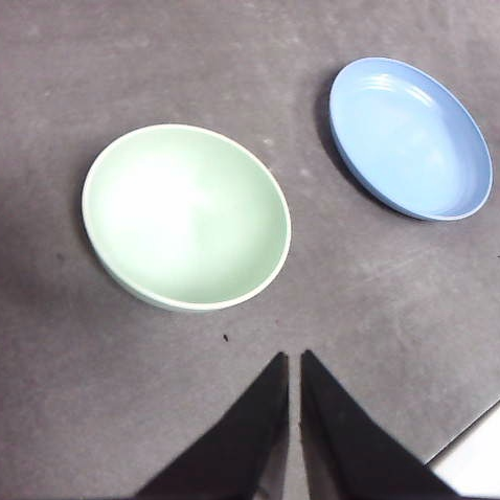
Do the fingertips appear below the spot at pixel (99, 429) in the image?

No.

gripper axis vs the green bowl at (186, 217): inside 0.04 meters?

No.

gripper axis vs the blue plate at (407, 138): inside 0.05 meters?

No.

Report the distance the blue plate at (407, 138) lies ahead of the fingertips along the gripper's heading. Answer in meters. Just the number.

0.429

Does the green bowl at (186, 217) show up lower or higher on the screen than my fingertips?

Higher.

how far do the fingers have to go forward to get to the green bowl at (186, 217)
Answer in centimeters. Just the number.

24.6

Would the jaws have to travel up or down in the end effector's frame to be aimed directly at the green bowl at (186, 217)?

down

